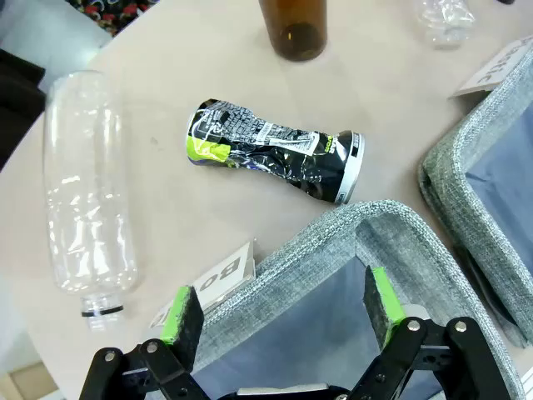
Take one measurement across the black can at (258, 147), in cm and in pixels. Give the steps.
True size ≈ 12.4 cm
Edges: (188, 131), (359, 171)
Size in the image = √((359 − 188)² + (171 − 131)²) = 176 px
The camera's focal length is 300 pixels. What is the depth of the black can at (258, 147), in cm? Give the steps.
Depth = focal length × true size ÷ size in the image = 300 × 12.4 ÷ 176 = 21.1 cm
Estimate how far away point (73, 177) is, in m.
0.232
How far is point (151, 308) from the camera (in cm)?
25.8
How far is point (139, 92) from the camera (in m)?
0.282
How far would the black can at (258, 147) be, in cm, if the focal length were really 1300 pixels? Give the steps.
Depth = focal length × true size ÷ size in the image = 1300 × 12.4 ÷ 176 = 91.6 cm
